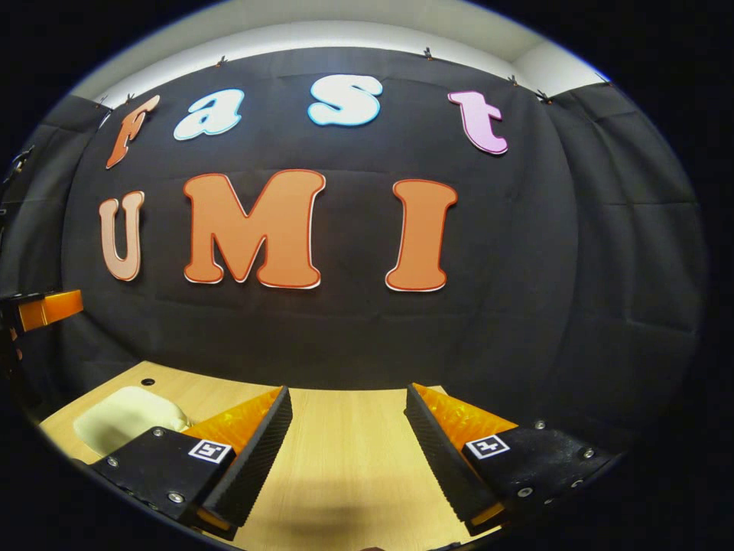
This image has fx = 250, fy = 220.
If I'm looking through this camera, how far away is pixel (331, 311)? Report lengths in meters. about 0.598m
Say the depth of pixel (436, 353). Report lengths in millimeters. about 678mm
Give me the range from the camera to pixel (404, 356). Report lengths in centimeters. about 66.2cm
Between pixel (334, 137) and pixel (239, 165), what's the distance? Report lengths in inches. about 9.6in
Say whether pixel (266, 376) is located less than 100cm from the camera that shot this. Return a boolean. true
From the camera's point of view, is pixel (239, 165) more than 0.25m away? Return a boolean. true
